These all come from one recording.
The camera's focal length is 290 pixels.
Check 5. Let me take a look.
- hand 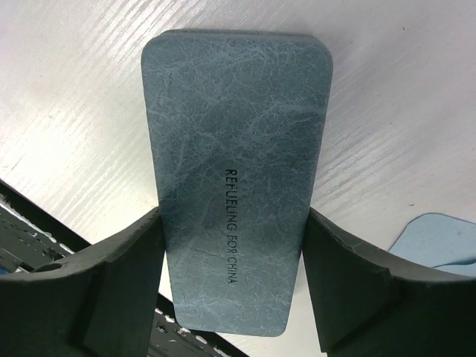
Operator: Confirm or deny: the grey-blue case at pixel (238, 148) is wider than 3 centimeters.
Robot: yes
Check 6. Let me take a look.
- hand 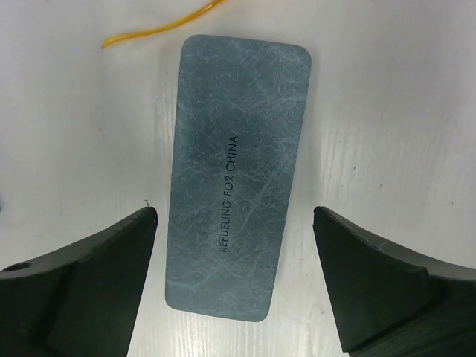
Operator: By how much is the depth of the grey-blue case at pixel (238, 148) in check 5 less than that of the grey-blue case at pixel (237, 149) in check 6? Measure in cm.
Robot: 3.9
